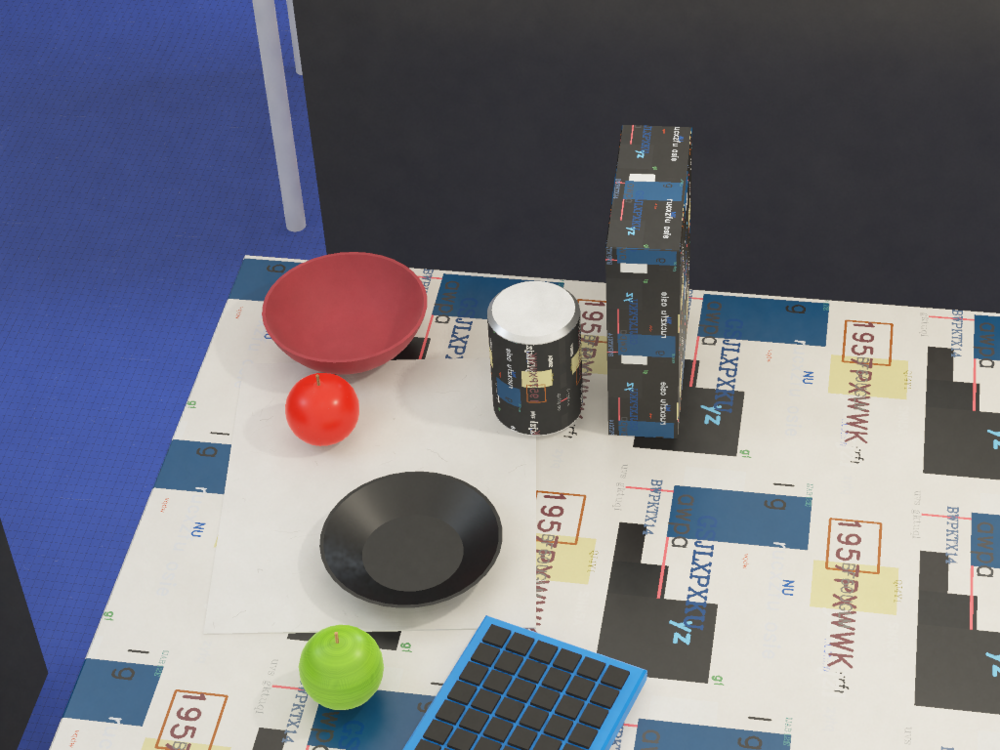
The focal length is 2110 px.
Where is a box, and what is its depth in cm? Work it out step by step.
Pixel: (648, 280)
Edge pixels: (644, 435), (650, 126)
Size in the image = sqrt((650 - 644)^2 + (435 - 126)^2) = 309 px
Real size ≈ 24.9 cm
Depth = focal length * real size / size in the image = 2110 * 24.9 / 309 = 170.0 cm
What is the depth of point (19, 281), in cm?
293.8
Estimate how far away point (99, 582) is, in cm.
252.6
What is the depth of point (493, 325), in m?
1.660
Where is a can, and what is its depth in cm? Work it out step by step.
Pixel: (535, 357)
Edge pixels: (533, 281), (537, 434)
Size in the image = sqrt((537 - 533)^2 + (434 - 281)^2) = 153 px
Real size ≈ 12.5 cm
Depth = focal length * real size / size in the image = 2110 * 12.5 / 153 = 172.4 cm
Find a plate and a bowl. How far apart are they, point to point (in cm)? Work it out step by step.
Plate: at (411, 539), depth ≈ 163.9 cm
Bowl: at (345, 312), depth ≈ 183.4 cm
Offset across the image ≈ 19.4 cm
Depth offset = 183.4 - 163.9 = 19.5 cm
Straight-line distance = sqrt(offset across the image^2 + depth offset^2) = sqrt(19.4^2 + 19.5^2) = 27.5 cm
